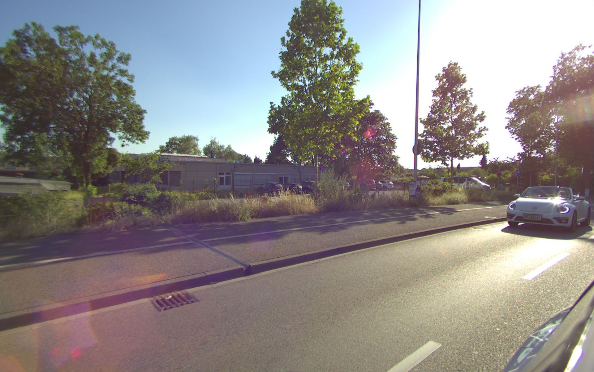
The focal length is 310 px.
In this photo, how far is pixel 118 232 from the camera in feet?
22.8

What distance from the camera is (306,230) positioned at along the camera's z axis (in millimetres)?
7994

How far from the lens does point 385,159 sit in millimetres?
54442

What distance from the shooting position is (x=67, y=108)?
30.7 m

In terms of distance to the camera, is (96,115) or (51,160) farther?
(96,115)

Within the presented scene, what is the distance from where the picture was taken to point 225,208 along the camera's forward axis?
31.2 ft

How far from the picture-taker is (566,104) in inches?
1598

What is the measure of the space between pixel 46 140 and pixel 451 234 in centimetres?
2848

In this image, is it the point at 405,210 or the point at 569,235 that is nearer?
the point at 569,235

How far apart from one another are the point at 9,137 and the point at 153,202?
16.6 metres

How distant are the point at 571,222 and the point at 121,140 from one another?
33.1m

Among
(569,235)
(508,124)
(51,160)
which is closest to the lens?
(569,235)

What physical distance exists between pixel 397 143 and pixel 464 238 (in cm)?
5390

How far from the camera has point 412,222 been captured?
9.90 m

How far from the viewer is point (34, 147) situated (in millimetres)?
23238

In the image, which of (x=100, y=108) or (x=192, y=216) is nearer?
(x=192, y=216)

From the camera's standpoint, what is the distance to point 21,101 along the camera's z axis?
2266cm

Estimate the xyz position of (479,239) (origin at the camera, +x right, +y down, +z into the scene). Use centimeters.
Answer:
(483, 142, 796)

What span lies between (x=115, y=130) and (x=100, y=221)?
95.8 feet

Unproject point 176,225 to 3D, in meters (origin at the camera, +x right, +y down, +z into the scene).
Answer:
(-3.07, 1.09, 8.13)

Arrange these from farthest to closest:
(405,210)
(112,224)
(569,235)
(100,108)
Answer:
(100,108) → (405,210) → (569,235) → (112,224)

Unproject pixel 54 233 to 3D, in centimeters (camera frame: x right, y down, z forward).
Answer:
(-522, 107, 673)

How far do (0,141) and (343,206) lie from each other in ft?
98.0
